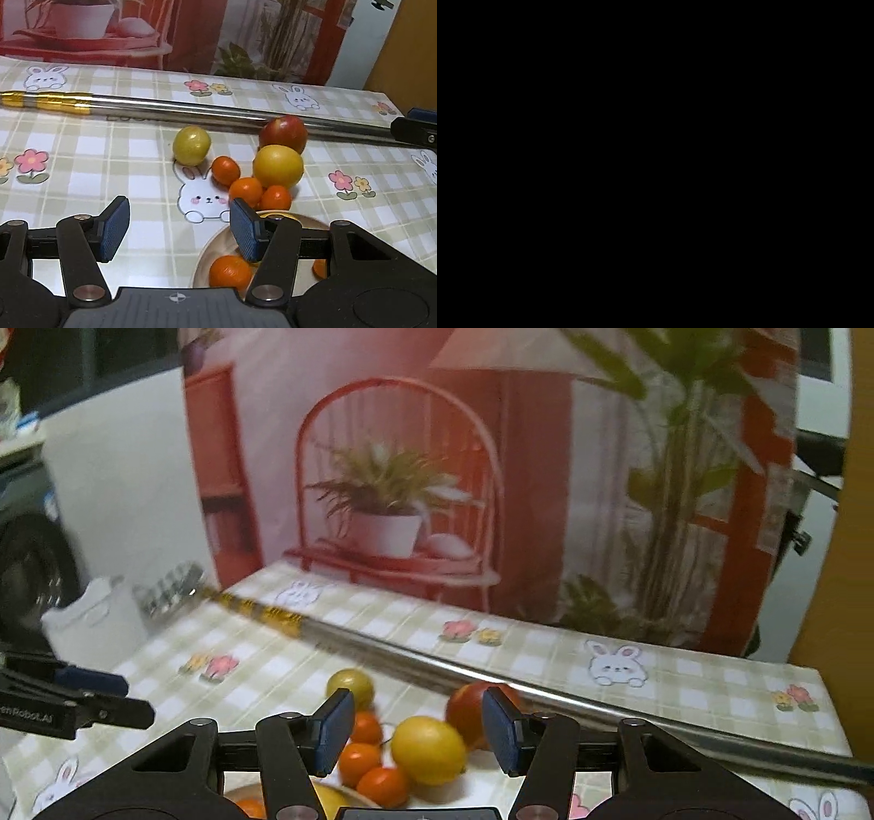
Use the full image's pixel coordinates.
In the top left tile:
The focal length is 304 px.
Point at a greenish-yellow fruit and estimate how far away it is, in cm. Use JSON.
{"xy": [191, 145], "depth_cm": 33.1}
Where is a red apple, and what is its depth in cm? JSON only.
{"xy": [284, 134], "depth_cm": 35.5}
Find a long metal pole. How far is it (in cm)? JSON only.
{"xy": [184, 108], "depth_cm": 40.0}
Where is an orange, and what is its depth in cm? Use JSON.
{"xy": [230, 270], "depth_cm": 22.3}
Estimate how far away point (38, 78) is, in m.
0.44
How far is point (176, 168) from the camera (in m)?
0.35
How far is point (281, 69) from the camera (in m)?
0.77
